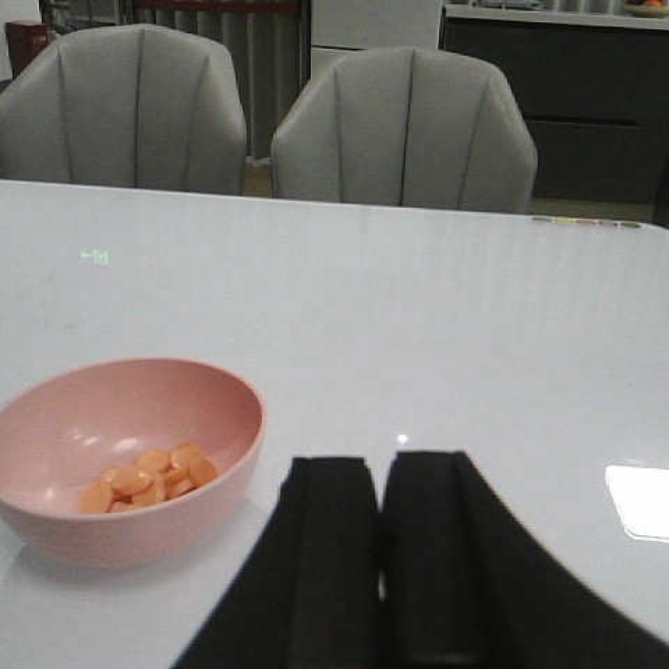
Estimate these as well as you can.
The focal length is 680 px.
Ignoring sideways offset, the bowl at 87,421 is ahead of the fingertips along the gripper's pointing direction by 22.7 cm.
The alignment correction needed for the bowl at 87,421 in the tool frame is 15.3 cm left and 11.0 cm down.
